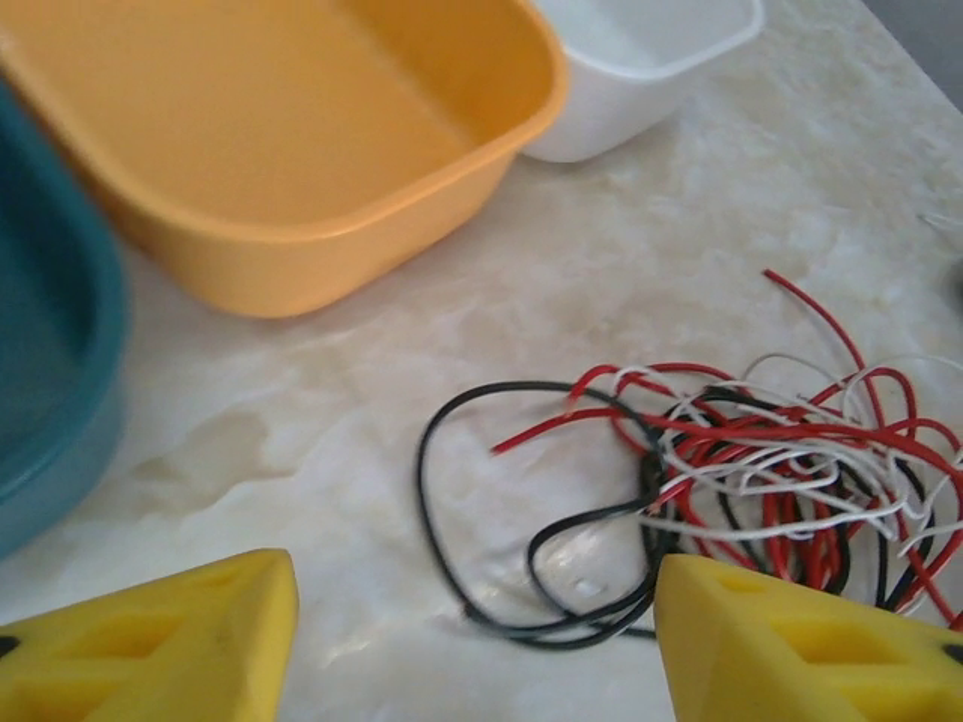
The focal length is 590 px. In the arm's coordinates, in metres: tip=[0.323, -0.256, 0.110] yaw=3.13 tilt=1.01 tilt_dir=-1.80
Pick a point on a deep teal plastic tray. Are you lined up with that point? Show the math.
Deep teal plastic tray: pixel (68, 244)
Where the gripper would land if lowered vertically: (366, 635)
Gap right in the image ≈ -0.091 m
Gap up in the image ≈ 0.078 m
Image right, in the arm's axes = (cos(yaw), sin(yaw)) = (cos(3.13), sin(3.13)) = (-1.000, 0.012)
Image up, in the arm's axes = (-sin(yaw), cos(yaw)) = (-0.012, -1.000)
Move = gap right * image right + gap up * image up = -0.091 * (-1.000, 0.012) + 0.078 * (-0.012, -1.000) = (0.090, -0.079) m
Goal = tip + move = (0.323, -0.256) + (0.090, -0.079) = (0.413, -0.335) m
Distance to move = sqrt(0.090^2 + (-0.079)^2) = 0.120 m
Lined up (within 0.02 m)? 0.120 >= 0.02, so no
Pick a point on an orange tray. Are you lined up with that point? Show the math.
Orange tray: pixel (282, 146)
Where the gripper would land if lowered vertically: (366, 635)
Gap right in the image ≈ -0.054 m
Gap up in the image ≈ 0.176 m
Image right, in the arm's axes = (cos(yaw), sin(yaw)) = (cos(3.13), sin(3.13)) = (-1.000, 0.012)
Image up, in the arm's axes = (-sin(yaw), cos(yaw)) = (-0.012, -1.000)
Move = gap right * image right + gap up * image up = -0.054 * (-1.000, 0.012) + 0.176 * (-0.012, -1.000) = (0.052, -0.177) m
Goal = tip + move = (0.323, -0.256) + (0.052, -0.177) = (0.375, -0.433) m
Distance to move = sqrt(0.052^2 + (-0.177)^2) = 0.184 m
Lined up (within 0.02 m)? 0.184 >= 0.02, so no
